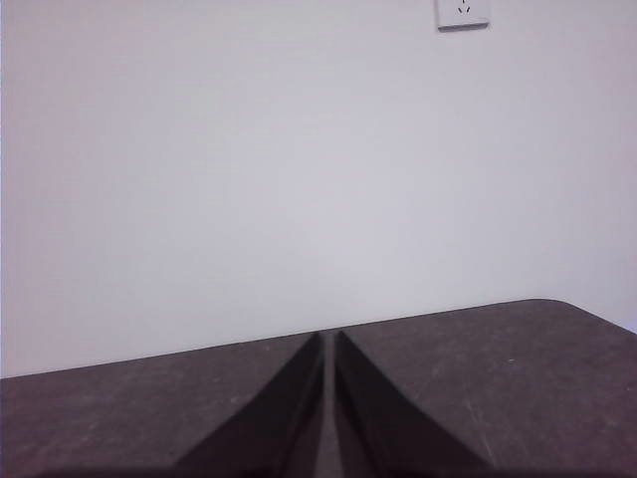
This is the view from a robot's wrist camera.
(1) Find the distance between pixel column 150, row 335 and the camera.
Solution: 73.3 centimeters
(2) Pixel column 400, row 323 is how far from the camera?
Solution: 75.6 centimeters
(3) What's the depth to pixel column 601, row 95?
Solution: 74.4 centimeters
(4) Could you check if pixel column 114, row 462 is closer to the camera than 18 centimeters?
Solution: No
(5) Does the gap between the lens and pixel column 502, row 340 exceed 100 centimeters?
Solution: No
